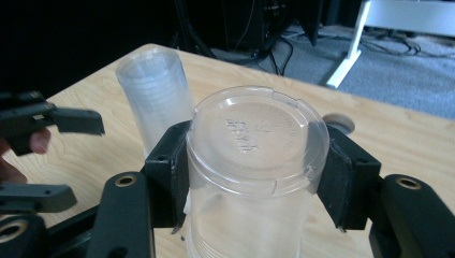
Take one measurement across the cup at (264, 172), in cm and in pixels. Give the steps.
Actual size ≈ 4.7 cm
Opposite edges: (189, 172), (321, 172)
Size in the image = 321 - 189 = 132 px
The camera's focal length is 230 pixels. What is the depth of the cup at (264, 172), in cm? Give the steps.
Distance = focal length · actual size / size in the image = 230 · 4.7 / 132 = 8.2 cm
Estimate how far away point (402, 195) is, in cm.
6.3
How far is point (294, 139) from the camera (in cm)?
8.7
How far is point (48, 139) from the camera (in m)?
0.211
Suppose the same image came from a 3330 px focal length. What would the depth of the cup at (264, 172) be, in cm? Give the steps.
Distance = focal length · actual size / size in the image = 3330 · 4.7 / 132 = 118.6 cm
